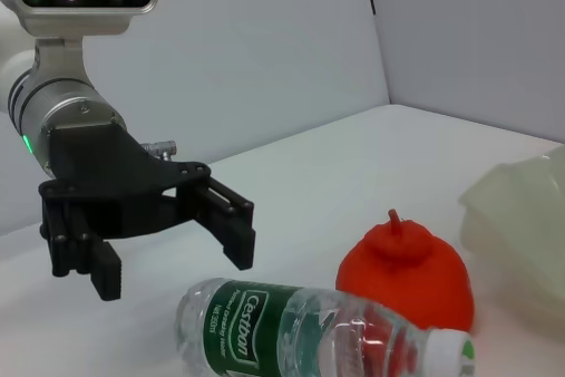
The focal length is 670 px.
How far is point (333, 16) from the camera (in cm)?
91.7
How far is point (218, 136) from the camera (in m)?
0.909
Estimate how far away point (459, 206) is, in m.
0.598
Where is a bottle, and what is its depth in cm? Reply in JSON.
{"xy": [317, 344], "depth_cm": 36.9}
